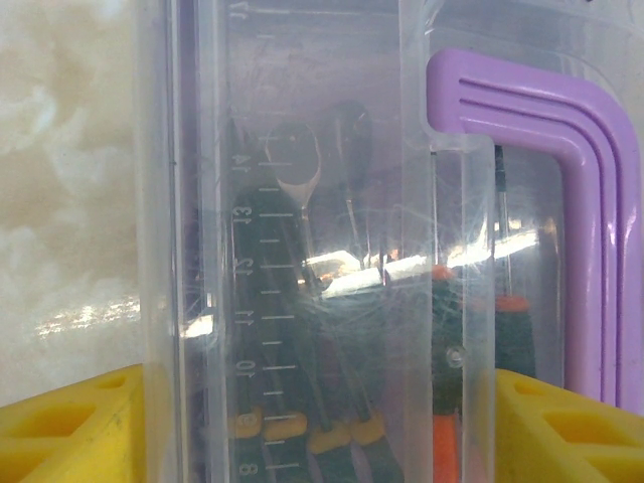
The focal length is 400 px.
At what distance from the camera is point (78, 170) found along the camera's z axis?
0.18 meters

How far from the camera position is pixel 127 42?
0.18 metres

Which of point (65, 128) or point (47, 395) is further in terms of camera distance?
point (65, 128)

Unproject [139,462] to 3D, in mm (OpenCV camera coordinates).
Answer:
(-37, 46, 83)

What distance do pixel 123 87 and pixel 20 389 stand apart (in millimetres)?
148

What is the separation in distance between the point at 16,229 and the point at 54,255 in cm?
1.9

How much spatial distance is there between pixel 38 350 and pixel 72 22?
0.499ft

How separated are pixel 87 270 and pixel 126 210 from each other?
33mm

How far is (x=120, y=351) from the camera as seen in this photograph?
0.19 meters

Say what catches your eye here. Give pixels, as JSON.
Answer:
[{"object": "clear lid", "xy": [302, 252]}]

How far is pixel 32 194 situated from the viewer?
17.9 cm

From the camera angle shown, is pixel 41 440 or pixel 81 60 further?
pixel 81 60

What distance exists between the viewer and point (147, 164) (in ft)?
0.60

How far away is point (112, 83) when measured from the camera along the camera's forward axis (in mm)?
185

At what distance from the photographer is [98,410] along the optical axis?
0.07m

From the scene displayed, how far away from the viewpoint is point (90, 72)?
7.18 inches

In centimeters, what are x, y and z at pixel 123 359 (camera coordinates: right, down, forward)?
(-9.3, 5.5, 19.0)
